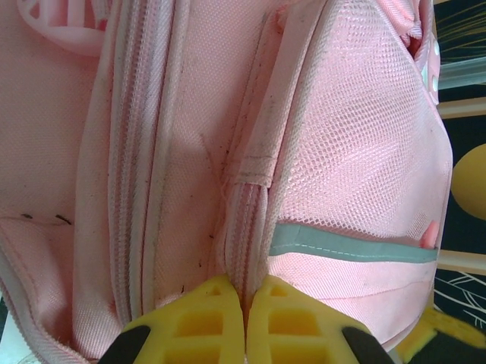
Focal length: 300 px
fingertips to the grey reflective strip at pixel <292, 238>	25 mm.
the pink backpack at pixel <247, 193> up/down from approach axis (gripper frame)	31 mm up.
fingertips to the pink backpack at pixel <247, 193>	32 mm.
